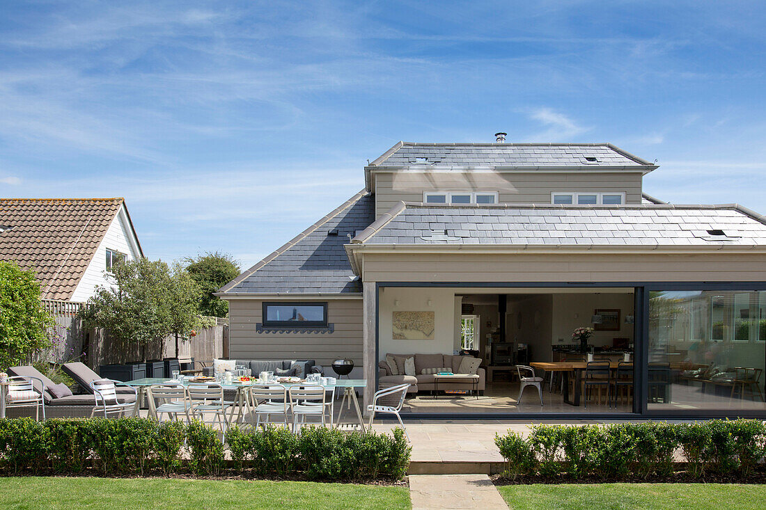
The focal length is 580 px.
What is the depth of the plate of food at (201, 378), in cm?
870.3
